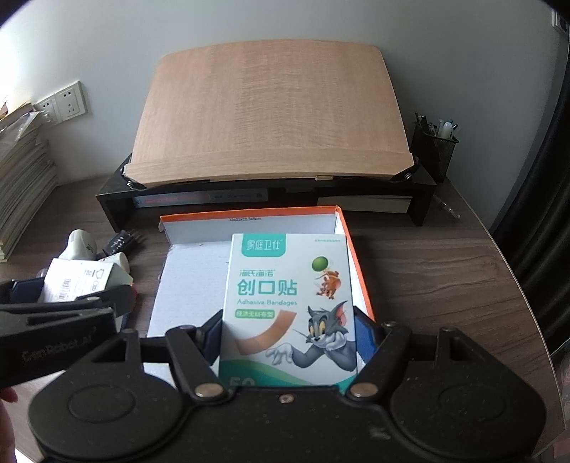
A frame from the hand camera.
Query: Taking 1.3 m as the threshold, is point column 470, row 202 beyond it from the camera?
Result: nope
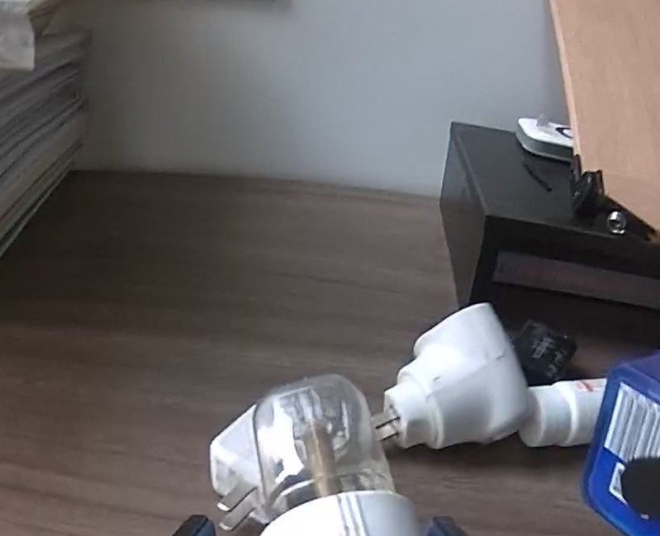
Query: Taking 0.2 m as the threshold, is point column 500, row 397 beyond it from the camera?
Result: yep
